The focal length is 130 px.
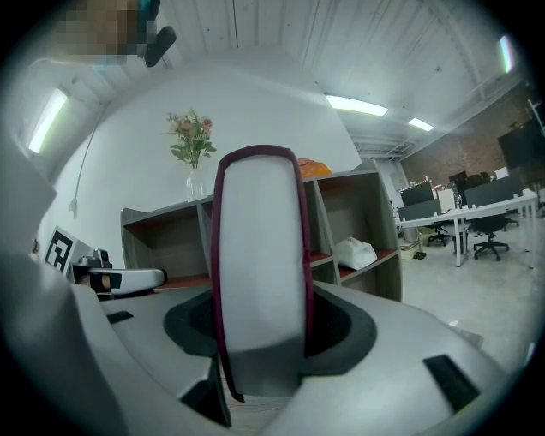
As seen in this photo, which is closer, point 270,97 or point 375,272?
point 375,272

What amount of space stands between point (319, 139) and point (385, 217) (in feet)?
1.358

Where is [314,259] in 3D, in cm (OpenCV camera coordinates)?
(10.7, 10.7, 31.8)

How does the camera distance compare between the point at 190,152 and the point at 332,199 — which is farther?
the point at 332,199

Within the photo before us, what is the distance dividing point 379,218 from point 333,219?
0.551 ft

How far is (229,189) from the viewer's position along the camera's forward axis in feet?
0.255

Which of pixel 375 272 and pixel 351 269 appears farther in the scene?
pixel 375 272

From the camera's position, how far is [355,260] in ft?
1.015

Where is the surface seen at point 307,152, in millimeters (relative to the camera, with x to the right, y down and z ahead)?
(142, -271, 488)

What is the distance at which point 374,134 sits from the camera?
2.260 metres

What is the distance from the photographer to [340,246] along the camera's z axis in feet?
1.175

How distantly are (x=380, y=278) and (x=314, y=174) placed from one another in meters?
0.483

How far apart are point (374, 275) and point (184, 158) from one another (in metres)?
0.817

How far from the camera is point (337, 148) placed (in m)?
0.501

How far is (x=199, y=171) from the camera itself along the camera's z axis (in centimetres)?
37.2

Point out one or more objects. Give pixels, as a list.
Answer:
- book [259, 255]

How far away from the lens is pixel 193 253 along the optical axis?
0.406 m

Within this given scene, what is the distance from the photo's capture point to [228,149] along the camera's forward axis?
1.542ft
